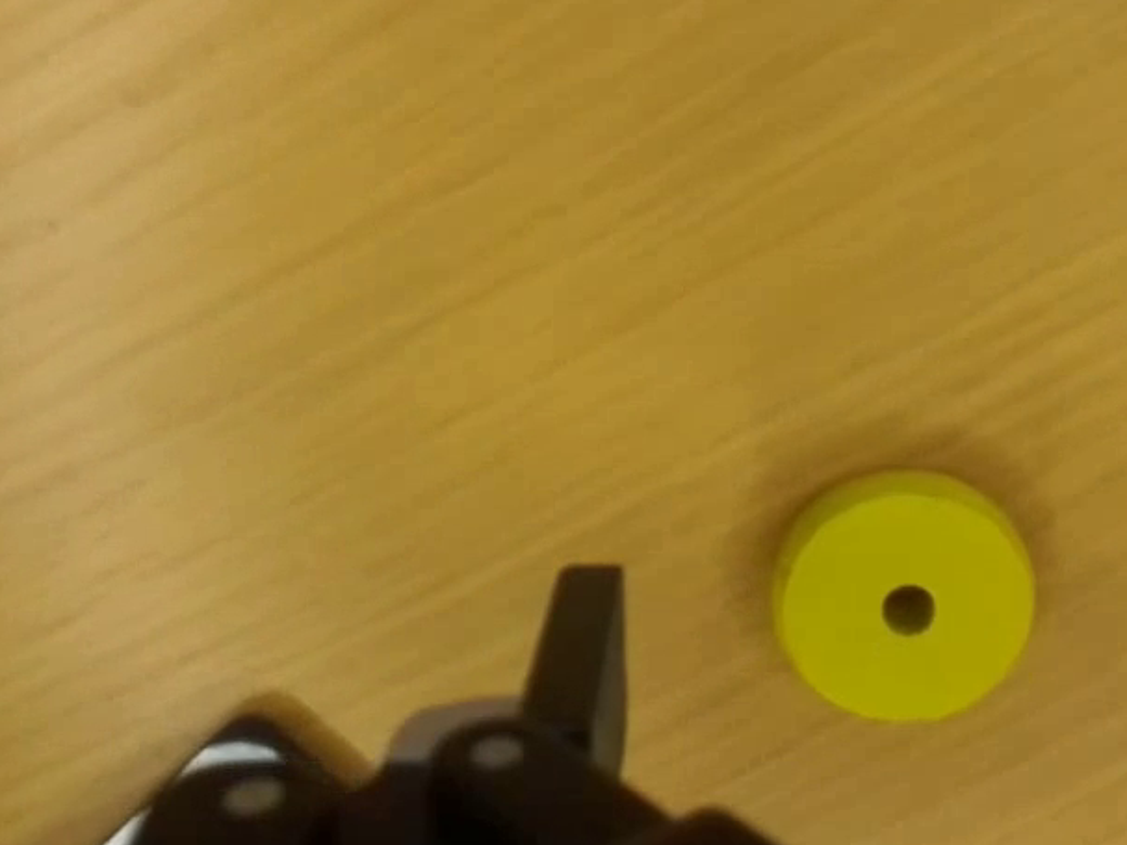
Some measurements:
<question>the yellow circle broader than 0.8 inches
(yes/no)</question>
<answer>Yes.</answer>
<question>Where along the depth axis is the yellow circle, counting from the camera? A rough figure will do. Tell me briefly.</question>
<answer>7 inches.</answer>
